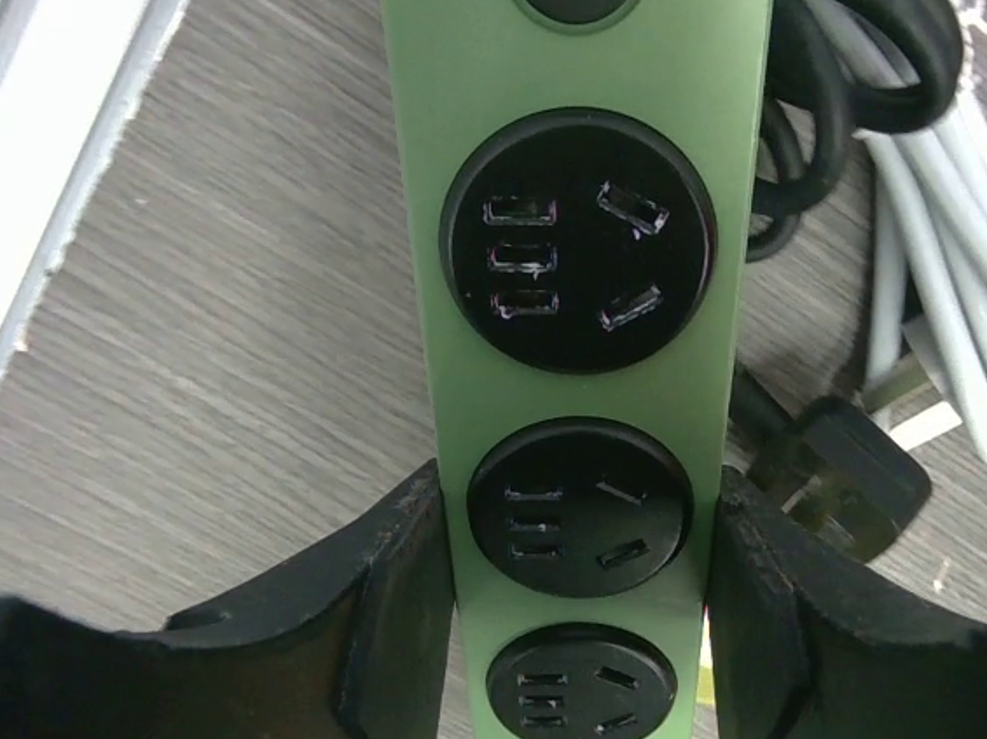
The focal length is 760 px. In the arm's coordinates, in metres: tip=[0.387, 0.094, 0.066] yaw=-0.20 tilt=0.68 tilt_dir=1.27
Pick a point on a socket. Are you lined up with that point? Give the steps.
Socket: pixel (580, 486)
Where the gripper would land if it went straight down: (576, 484)
Gap right in the image ≈ -0.001 m
Gap up in the image ≈ 0.009 m
Image right, in the arm's axes = (cos(yaw), sin(yaw)) = (cos(-0.20), sin(-0.20)) = (0.980, -0.199)
Image up, in the arm's axes = (-sin(yaw), cos(yaw)) = (0.199, 0.980)
Move = gap right · image right + gap up · image up = -0.001 · (0.980, -0.199) + 0.009 · (0.199, 0.980) = (0.001, 0.009) m
Goal = tip + move = (0.387, 0.094) + (0.001, 0.009) = (0.388, 0.103) m
Length of the move = √(0.001² + 0.009²) = 0.009 m
Lined up (within 0.02 m)? 0.009 < 0.02, so yes
